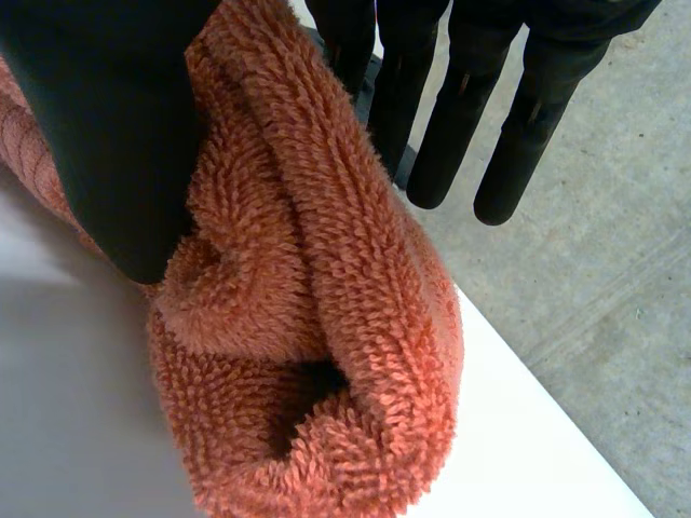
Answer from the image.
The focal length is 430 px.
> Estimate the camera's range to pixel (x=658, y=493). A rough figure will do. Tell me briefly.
Roughly 477 mm.
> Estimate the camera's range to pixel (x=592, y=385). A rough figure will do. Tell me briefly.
Roughly 534 mm.
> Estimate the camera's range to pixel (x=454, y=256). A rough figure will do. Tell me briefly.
Roughly 674 mm.
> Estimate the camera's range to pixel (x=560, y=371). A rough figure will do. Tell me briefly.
Roughly 556 mm.
